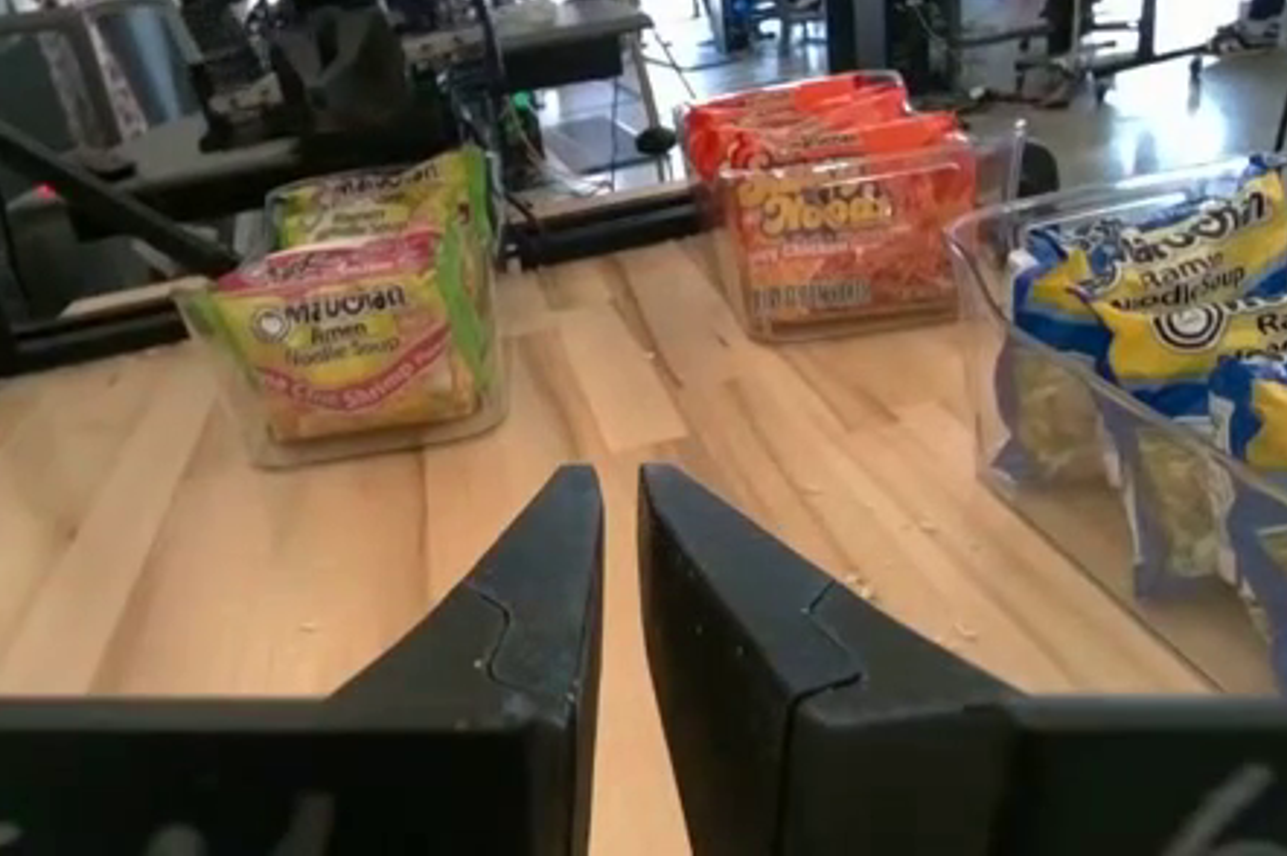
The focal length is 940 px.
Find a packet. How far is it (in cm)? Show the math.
Position in the image: (347, 327)
Opposite edges: (234, 356), (478, 317)
Size in pixels = sqrt((478 - 234)**2 + (356 - 317)**2) = 247 px
Physical size ~ 12.8 cm
Distance from the camera = focal length * physical size / size in pixels = 940 * 12.8 / 247 = 48.7 cm
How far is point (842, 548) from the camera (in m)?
0.37
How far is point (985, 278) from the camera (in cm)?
39.1
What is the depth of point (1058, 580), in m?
0.34
